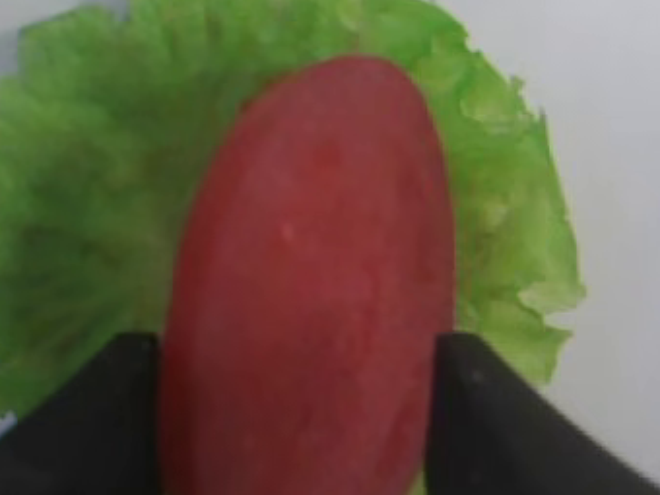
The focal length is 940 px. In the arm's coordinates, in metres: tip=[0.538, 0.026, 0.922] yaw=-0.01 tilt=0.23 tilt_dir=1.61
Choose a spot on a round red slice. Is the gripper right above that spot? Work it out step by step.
Round red slice: pixel (311, 286)
Where the gripper would land: (299, 403)
Error right in the image ≈ 0.001 m
Error up in the image ≈ 0.018 m
Image right, in the arm's axes = (cos(yaw), sin(yaw)) = (cos(-0.01), sin(-0.01)) = (1.000, -0.010)
Image up, in the arm's axes = (-sin(yaw), cos(yaw)) = (0.010, 1.000)
Move = error right · image right + error up · image up = 0.001 · (1.000, -0.010) + 0.018 · (0.010, 1.000) = (0.001, 0.018) m
New position = tip + move = (0.538, 0.026) + (0.001, 0.018) = (0.539, 0.044) m
Distance to move = √(0.001² + 0.018²) = 0.018 m
Lined up (within 0.02 m)? 0.018 < 0.02, so yes
